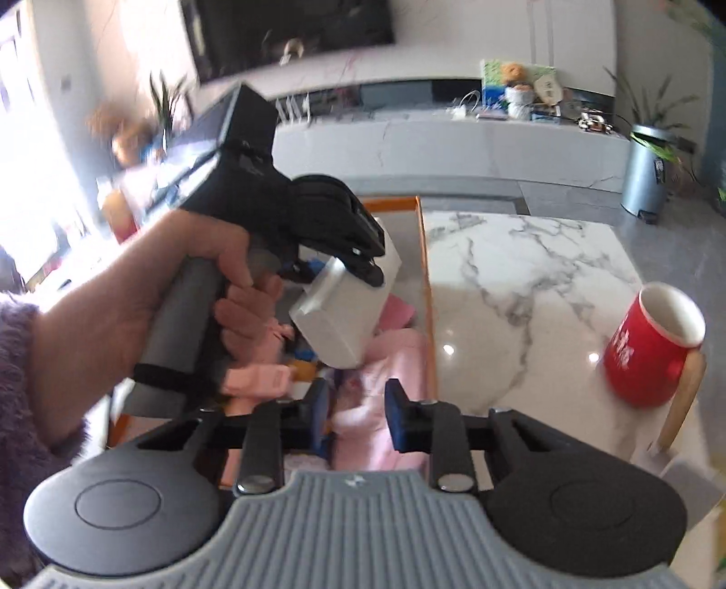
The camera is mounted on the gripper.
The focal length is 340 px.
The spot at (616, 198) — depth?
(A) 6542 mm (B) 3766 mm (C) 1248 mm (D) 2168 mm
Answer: (C)
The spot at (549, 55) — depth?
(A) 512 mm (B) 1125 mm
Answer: (B)
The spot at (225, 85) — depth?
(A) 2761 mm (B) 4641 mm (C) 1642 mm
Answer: (C)
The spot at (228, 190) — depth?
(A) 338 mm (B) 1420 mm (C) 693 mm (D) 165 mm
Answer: (D)
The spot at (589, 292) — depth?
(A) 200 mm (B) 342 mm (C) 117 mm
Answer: (B)
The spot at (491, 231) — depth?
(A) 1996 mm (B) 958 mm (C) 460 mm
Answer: (C)
